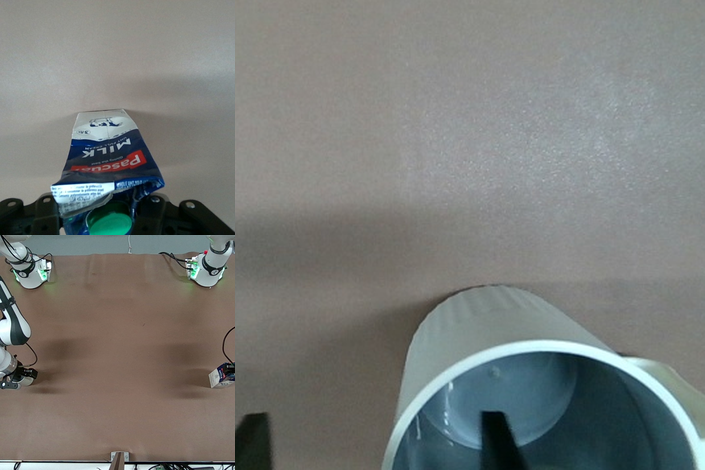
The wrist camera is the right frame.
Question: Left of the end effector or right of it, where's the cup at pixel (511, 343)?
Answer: Right for the cup at pixel (511, 343).

